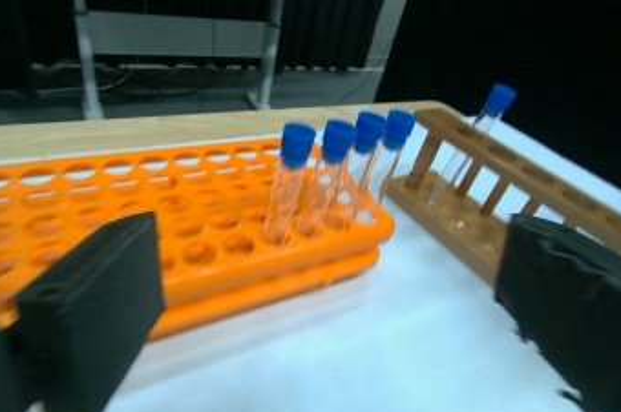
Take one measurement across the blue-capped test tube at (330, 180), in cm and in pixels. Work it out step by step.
Real size ≈ 1.7 cm
Edges: (313, 175), (341, 183)
Apparent size = √((341 - 313)² + (183 - 175)²) = 29 px
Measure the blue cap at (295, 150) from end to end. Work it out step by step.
Real size ≈ 2.1 cm
Edges: (292, 168), (300, 125)
Apparent size = √((300 - 292)² + (168 - 125)²) = 44 px
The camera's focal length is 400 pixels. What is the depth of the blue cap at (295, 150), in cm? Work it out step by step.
Distance from the camera = focal length × real size / apparent size = 400 × 2.1 / 44 = 19.1 cm
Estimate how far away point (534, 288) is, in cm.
7.9
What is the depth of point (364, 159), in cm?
22.2
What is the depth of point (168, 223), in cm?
22.3
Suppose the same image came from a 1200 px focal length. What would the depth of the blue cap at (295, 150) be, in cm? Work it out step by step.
Distance from the camera = focal length × real size / apparent size = 1200 × 2.1 / 44 = 57.3 cm
